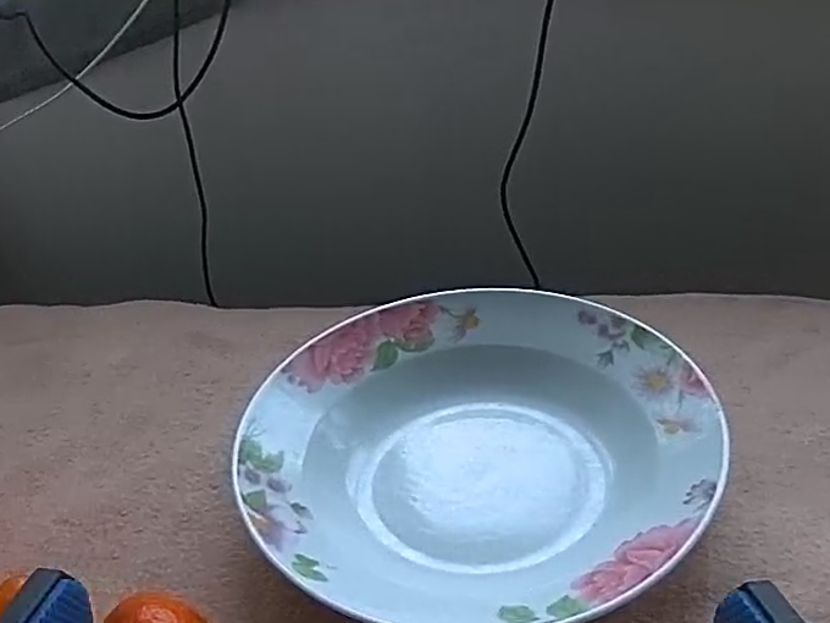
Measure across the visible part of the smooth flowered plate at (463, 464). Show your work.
Actual size ~ 17.3 cm
Opposite edges: (231, 465), (726, 465)
Size in pixels = 726 - 231 = 495 px
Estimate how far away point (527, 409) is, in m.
0.309
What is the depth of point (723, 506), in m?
0.261
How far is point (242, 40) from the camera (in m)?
0.461
